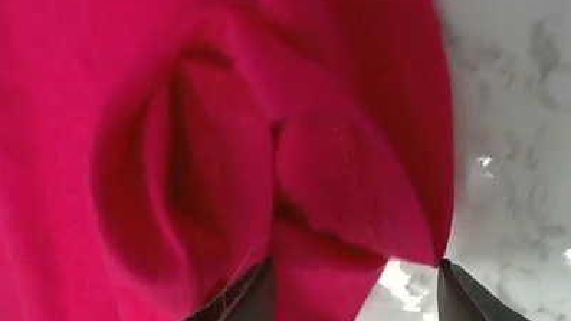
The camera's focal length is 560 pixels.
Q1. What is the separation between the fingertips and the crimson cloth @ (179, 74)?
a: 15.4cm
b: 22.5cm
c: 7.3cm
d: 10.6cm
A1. c

